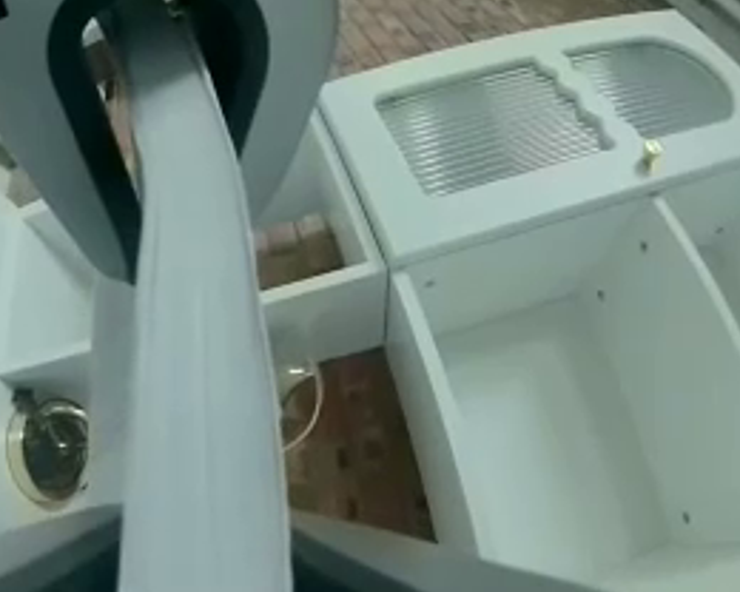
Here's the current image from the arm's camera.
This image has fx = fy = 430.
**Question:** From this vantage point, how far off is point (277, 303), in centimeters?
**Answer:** It's about 43.9 cm away.

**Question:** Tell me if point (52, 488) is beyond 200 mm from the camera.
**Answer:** yes

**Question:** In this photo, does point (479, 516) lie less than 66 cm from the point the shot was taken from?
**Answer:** yes

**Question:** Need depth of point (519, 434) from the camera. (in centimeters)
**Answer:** Maybe 60.6 cm.

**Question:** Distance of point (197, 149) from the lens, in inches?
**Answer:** Roughly 3.4 in.

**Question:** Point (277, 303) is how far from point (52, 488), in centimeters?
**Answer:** 38.1 cm

